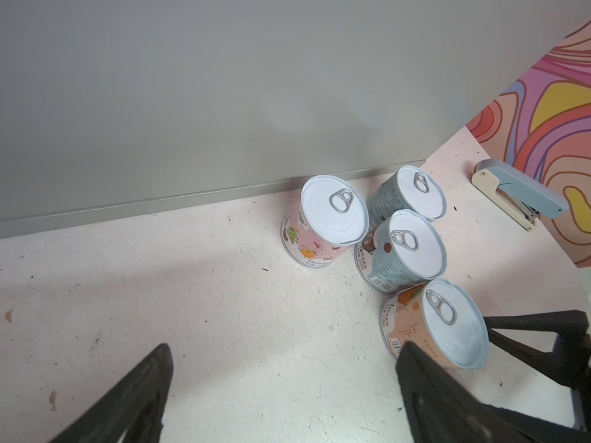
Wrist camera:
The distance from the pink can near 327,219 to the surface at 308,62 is 12.4 centimeters.
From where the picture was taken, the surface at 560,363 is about 23.1 centimeters away.
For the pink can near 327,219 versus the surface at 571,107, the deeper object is the surface at 571,107.
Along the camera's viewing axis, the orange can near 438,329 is 23.0 centimeters out.
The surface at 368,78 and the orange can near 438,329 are 21.4 centimeters apart.
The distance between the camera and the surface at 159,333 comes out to 19.6 centimeters.
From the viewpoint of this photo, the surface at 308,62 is 16.8 centimeters away.
